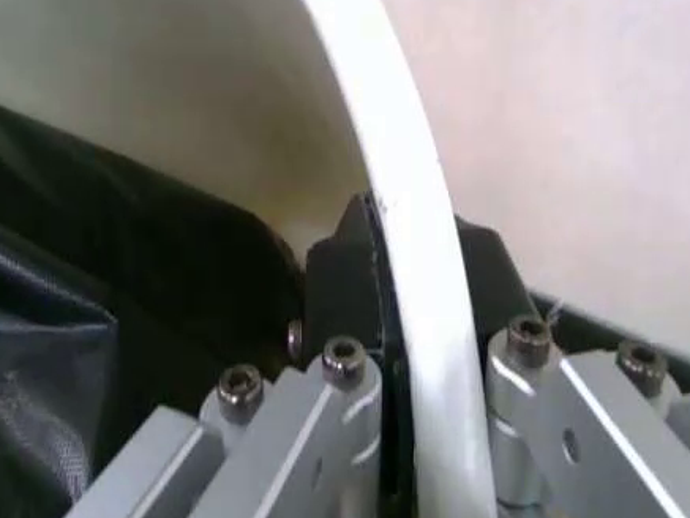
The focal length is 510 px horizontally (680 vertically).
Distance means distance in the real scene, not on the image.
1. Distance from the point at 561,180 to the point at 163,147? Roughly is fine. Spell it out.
three hundred four millimetres
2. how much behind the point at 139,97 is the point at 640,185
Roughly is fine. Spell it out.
one hundred seventy-three millimetres
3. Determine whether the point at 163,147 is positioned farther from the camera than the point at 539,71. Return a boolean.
false
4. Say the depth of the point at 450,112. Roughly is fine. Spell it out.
four hundred two millimetres
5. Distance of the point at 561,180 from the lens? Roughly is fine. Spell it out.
three hundred ninety-four millimetres
